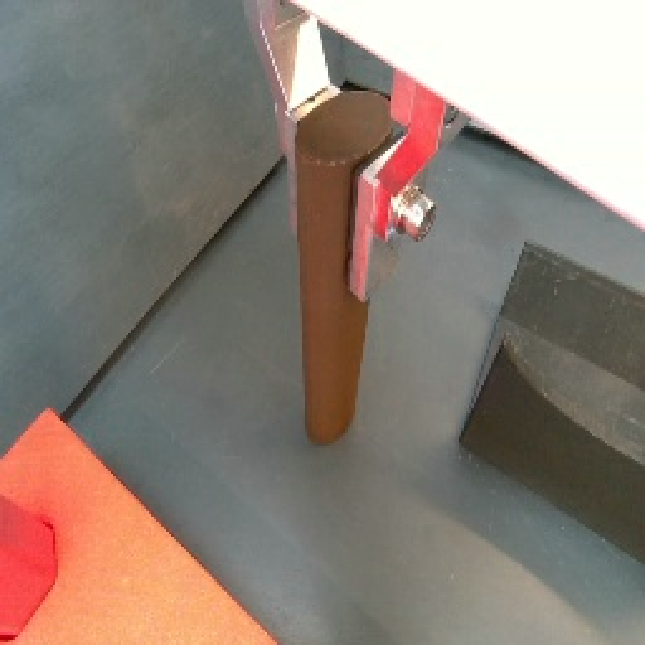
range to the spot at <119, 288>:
26.3 centimeters
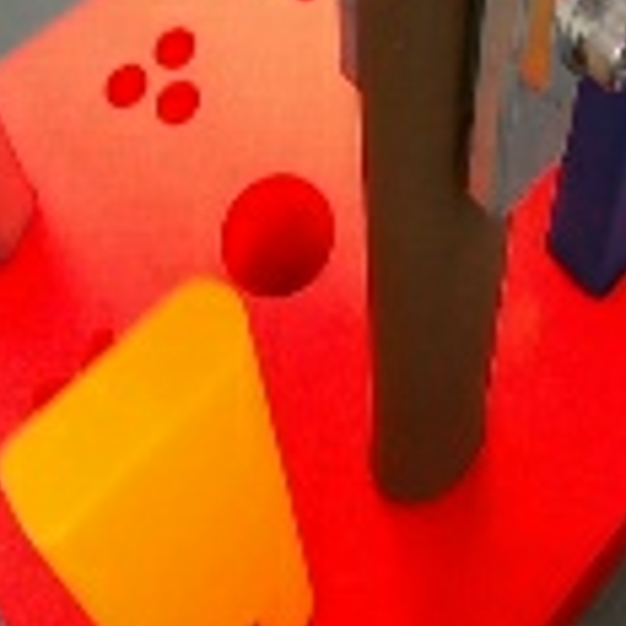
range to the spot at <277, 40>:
30.0 centimeters
